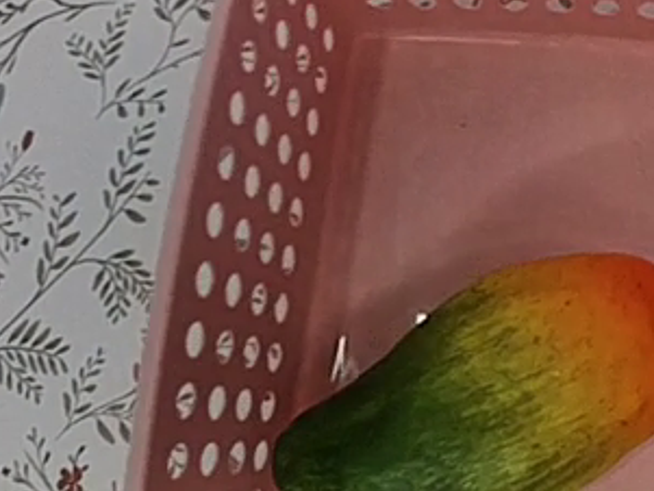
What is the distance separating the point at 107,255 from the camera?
0.271 m

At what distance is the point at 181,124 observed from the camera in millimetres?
274

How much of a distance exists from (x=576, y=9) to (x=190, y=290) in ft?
0.482

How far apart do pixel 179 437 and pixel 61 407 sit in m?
0.114

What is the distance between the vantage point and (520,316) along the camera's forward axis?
0.172 meters

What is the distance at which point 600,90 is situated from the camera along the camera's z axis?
228mm

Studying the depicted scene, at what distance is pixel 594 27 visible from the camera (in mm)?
225

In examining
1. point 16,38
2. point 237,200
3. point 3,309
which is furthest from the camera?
point 16,38

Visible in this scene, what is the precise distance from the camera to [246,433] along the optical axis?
203 millimetres

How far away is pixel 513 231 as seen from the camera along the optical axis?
22.7 cm

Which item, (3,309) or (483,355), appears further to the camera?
(3,309)

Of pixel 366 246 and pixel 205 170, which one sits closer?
pixel 205 170

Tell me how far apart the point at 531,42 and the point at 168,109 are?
0.447 ft

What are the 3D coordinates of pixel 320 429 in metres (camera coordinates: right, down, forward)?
(-0.002, 0.047, 0.188)

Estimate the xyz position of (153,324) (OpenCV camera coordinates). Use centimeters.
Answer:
(-3.9, 1.8, 16.4)

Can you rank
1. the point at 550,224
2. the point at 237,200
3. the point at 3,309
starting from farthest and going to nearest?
the point at 3,309
the point at 550,224
the point at 237,200

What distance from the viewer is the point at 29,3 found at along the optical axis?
316mm

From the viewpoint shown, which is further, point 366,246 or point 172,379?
point 366,246

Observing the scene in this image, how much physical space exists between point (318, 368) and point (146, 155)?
10.7 cm

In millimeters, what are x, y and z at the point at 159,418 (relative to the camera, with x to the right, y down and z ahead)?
(-38, 39, 162)

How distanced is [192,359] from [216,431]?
0.95 inches

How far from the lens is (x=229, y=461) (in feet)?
0.637

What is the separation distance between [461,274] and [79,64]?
0.603 feet
